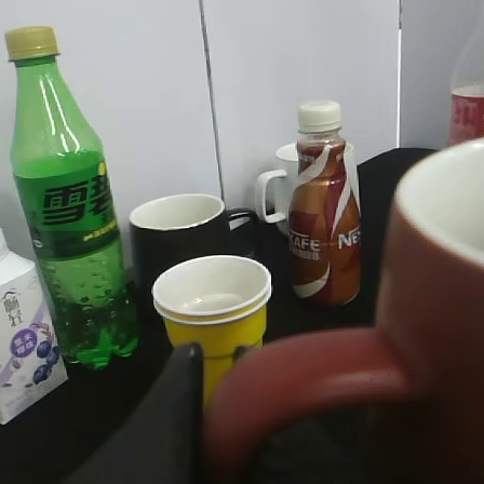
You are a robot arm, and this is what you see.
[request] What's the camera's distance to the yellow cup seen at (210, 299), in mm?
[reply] 346 millimeters
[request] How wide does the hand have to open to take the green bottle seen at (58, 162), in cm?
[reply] 5.6 centimeters
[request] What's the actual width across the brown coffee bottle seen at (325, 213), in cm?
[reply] 5.2 centimeters
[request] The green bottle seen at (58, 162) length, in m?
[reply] 0.232 meters
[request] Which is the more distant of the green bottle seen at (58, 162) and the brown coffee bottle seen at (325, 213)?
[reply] the brown coffee bottle
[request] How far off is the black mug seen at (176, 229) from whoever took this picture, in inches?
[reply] 15.8 inches
